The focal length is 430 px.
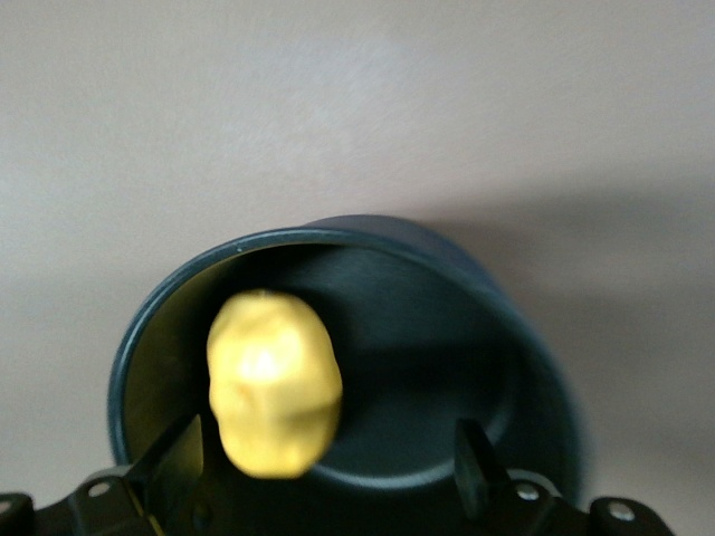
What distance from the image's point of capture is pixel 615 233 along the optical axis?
0.197 meters

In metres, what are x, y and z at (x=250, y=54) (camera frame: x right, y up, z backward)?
(-0.053, 0.104, -0.208)

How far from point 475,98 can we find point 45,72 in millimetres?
225

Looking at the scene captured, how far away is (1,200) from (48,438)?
6.28 inches

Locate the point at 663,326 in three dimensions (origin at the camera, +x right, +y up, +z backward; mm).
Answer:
(143, -27, -202)

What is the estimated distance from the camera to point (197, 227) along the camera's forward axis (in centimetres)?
23.4

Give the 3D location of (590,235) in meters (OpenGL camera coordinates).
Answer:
(0.107, 0.016, -0.199)

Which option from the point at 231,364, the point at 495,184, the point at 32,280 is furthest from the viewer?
the point at 32,280

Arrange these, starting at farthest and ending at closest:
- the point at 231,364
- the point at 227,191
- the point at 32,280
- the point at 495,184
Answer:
the point at 32,280 → the point at 227,191 → the point at 495,184 → the point at 231,364

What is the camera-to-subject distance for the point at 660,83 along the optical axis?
18.0cm

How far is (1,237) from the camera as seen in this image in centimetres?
25.9

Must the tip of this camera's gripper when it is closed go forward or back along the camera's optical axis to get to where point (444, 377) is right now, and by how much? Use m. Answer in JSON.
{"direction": "forward", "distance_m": 0.051}

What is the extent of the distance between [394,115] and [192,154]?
107 millimetres

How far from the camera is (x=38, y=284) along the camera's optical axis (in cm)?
26.3

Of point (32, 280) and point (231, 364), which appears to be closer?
point (231, 364)

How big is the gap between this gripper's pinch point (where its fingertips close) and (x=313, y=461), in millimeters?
33

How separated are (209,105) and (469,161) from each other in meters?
0.132

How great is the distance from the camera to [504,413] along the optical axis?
0.208 meters

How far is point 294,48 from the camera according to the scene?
8.03 inches

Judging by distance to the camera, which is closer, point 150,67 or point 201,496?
point 201,496

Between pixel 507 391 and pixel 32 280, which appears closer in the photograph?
pixel 507 391

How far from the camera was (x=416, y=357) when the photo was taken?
21.5cm

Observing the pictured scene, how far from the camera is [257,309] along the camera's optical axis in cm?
18.1

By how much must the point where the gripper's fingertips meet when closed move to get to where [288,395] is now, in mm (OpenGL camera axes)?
(-18, 9, -11)

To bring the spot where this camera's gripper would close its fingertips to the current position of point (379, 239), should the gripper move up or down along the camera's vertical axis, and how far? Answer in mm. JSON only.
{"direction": "up", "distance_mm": 70}

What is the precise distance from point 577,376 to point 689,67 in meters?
0.145

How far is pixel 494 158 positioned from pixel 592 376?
11.9 cm
